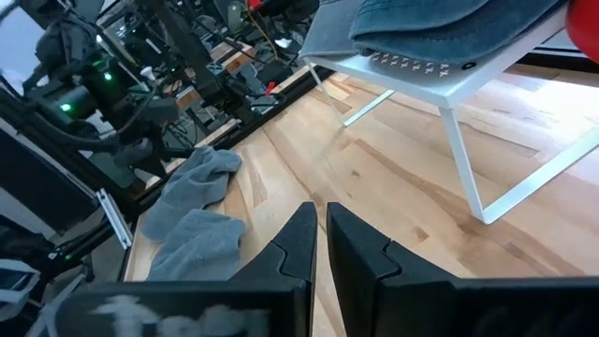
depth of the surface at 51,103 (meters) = 0.420
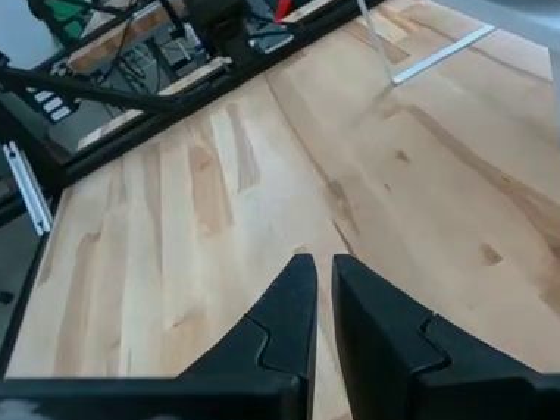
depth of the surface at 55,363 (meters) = 0.468
